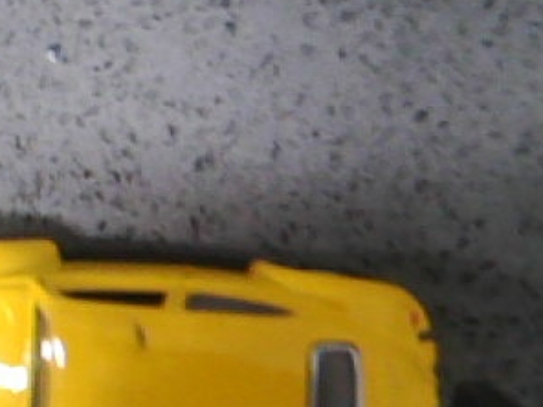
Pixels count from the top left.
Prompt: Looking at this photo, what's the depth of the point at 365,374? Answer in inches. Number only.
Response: 6.2

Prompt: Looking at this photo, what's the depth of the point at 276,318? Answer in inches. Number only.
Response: 6.1

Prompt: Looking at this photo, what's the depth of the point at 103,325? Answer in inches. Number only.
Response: 5.9

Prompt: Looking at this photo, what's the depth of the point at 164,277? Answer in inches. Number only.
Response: 6.4

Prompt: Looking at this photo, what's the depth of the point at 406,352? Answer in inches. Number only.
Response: 6.4

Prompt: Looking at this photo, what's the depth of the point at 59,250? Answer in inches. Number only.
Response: 7.3

